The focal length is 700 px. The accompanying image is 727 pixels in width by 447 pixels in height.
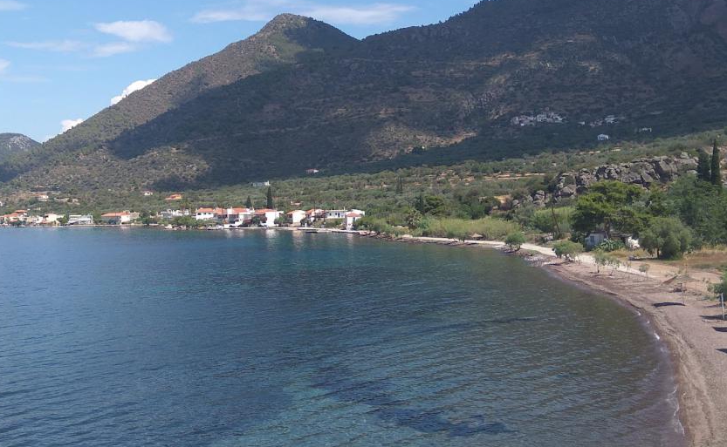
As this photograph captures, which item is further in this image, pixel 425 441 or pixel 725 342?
pixel 725 342

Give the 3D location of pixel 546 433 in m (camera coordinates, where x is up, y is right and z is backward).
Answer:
(-5.93, 5.13, -20.19)

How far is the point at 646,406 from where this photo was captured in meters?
22.8

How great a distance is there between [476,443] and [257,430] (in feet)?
20.7

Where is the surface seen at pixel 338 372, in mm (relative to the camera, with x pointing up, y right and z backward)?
(-5727, -998, -26970)

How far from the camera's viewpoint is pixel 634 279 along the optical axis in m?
51.2

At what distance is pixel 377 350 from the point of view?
30592 mm

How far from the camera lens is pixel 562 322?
121 feet

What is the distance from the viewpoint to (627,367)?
2780 cm

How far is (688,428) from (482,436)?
19.3 feet

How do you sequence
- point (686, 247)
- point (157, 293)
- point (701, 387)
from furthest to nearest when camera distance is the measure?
point (686, 247) > point (157, 293) > point (701, 387)

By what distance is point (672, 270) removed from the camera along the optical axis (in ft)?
174

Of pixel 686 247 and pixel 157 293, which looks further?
pixel 686 247

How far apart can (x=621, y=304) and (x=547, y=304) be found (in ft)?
14.3

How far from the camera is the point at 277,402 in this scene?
23250 millimetres

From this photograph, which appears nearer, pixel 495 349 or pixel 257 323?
pixel 495 349

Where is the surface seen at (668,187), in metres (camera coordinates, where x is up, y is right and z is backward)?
(3.96, 33.96, -81.01)

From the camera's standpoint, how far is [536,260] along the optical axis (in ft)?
221

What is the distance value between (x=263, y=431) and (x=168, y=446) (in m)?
2.77

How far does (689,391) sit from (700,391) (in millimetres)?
331

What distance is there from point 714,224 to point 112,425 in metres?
55.8

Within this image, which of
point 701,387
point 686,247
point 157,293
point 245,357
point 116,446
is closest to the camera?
point 116,446

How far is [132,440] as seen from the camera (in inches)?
763
